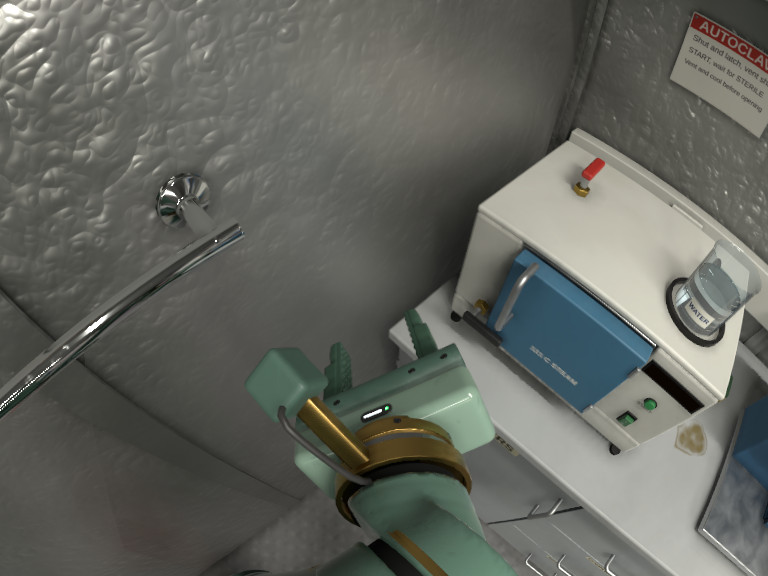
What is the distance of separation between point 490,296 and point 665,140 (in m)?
0.538

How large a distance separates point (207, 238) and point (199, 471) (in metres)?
0.518

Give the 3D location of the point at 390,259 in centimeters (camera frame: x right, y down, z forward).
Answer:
(1.0, -4.5, 61.2)

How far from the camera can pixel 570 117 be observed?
0.764 metres

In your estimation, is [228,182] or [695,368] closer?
[228,182]

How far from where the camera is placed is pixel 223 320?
0.414 metres

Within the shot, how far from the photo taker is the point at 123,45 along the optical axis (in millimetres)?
171

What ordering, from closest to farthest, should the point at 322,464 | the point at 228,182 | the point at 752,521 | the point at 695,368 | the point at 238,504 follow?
the point at 322,464
the point at 228,182
the point at 695,368
the point at 752,521
the point at 238,504

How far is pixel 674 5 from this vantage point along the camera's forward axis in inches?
16.96

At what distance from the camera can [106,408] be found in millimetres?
327

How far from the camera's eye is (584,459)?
0.538 metres

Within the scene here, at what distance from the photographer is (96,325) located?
0.646 ft

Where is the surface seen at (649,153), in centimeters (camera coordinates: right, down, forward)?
(58.2, -29.5, 66.9)

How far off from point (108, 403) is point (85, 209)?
0.223m

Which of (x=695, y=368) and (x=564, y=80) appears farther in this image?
(x=564, y=80)

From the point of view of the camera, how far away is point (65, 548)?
38.7cm

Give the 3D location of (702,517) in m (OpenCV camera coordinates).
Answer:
(0.586, 0.422, 0.444)

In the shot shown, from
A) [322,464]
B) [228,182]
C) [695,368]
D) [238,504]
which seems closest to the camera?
[322,464]

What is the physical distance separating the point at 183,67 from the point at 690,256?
0.669 m

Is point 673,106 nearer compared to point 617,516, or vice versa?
point 617,516

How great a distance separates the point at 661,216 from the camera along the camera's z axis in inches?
20.09

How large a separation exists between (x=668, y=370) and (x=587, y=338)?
120 mm

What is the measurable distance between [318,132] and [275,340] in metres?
0.292
